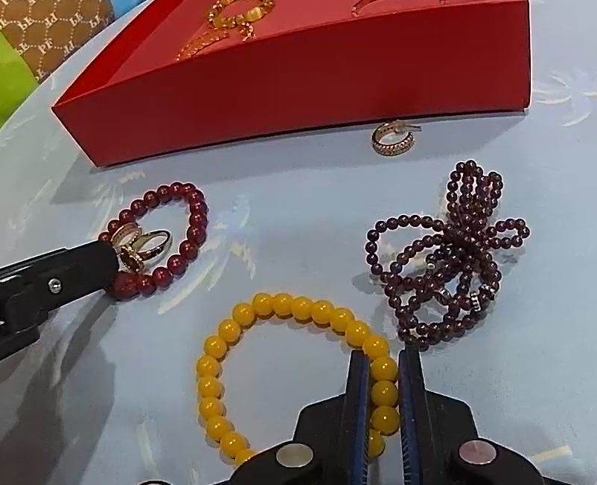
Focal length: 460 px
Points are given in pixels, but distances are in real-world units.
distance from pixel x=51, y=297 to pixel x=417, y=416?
Estimated: 12.8 centimeters.

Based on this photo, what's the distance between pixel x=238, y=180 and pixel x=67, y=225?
Just about 11.3 centimeters.

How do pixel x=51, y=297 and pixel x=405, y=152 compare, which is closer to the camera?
The nearer one is pixel x=51, y=297.

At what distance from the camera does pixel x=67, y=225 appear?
It's 24.1 centimeters away.

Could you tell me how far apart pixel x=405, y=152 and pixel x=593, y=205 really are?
7.7 centimeters or so.

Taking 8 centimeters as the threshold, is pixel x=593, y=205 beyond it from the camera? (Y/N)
Y

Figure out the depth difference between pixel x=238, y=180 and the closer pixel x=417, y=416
Estimated 11.6 centimeters.

